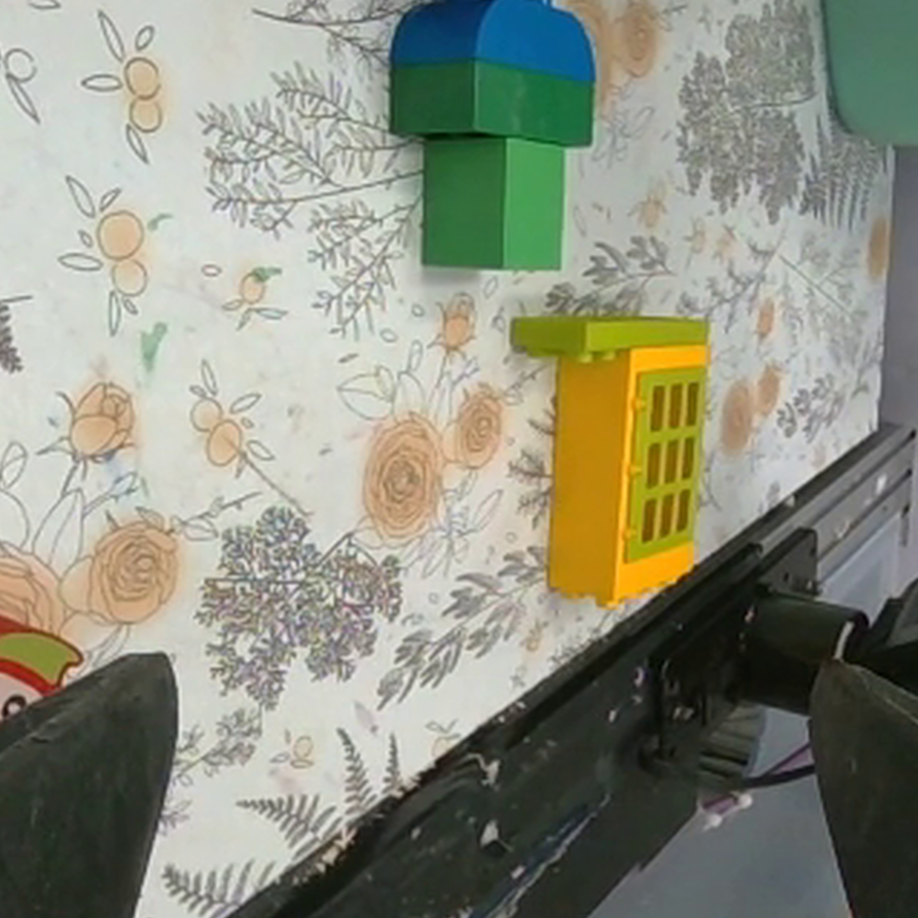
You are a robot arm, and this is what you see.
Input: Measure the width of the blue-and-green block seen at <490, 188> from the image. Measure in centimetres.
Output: approx. 4.3 centimetres
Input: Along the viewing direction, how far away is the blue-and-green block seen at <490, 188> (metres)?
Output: approx. 0.335 metres
